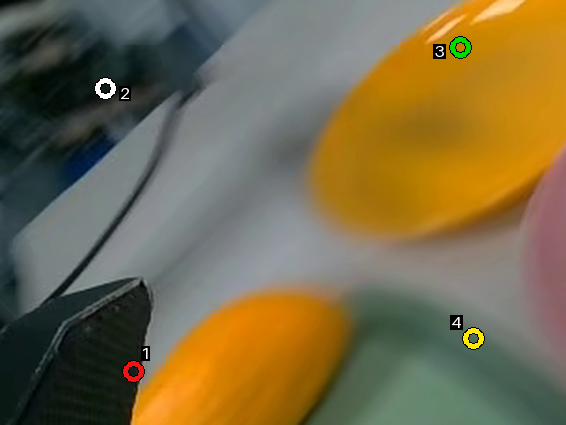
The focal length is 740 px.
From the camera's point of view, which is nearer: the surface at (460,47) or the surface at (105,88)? The surface at (105,88), I think.
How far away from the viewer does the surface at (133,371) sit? Estimated at 9.3 cm.
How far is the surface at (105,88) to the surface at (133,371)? roughly 29.1 cm
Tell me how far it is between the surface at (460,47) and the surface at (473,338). About 22.7 cm, straight-line.
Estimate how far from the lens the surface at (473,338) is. 27.8 cm or so.
